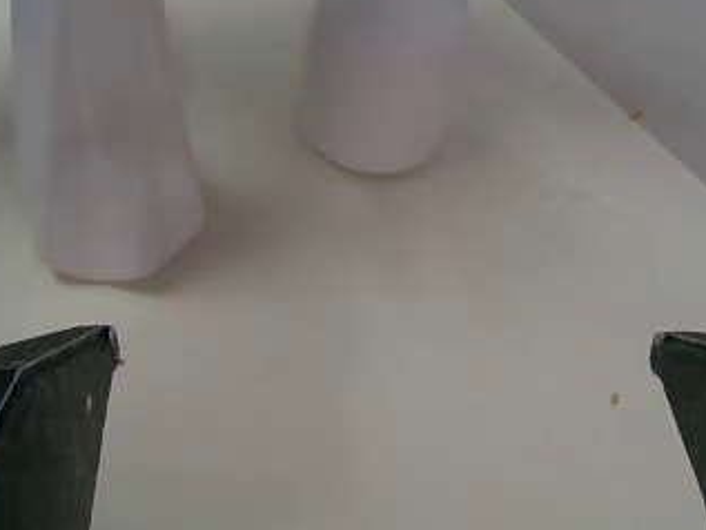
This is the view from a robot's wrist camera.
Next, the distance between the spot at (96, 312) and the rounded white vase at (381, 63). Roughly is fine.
15 cm
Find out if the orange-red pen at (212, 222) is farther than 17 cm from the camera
I'd need a view that shows the orange-red pen, and this one doesn't.
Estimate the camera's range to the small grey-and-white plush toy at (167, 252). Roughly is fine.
This photo doesn't show any small grey-and-white plush toy.
